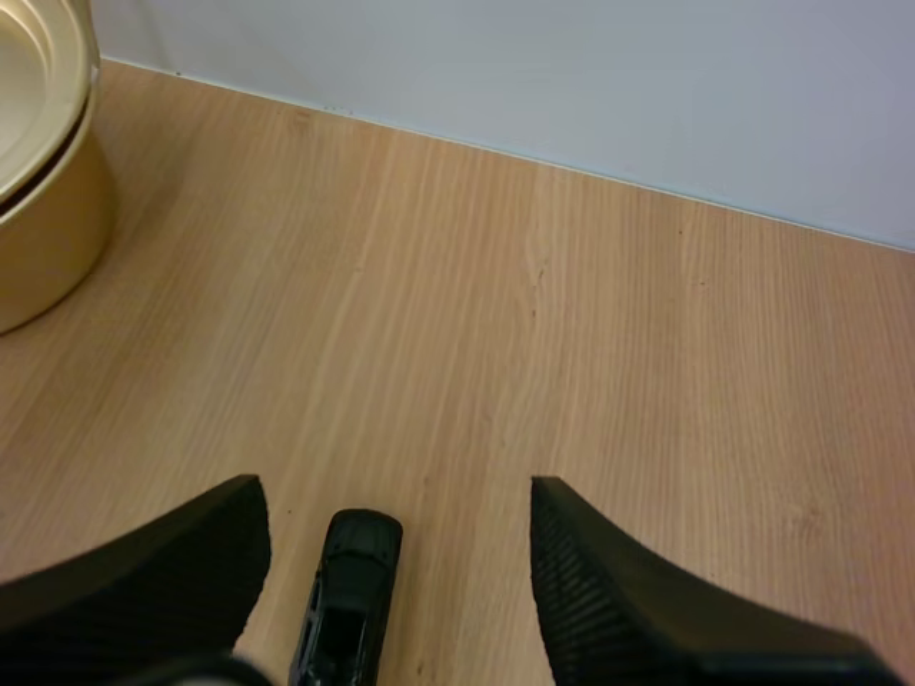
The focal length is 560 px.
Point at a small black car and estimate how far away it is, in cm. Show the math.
Pixel: (346, 592)
Opposite edges: (311, 594), (389, 608)
Size in pixels = sqrt((389 - 311)^2 + (608 - 594)^2) = 79 px
Actual size: about 2.7 cm
Depth = focal length * actual size / size in pixels = 560 * 2.7 / 79 = 19.1 cm
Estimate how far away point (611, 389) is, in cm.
25.1
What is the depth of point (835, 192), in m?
0.29
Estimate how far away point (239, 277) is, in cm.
25.3
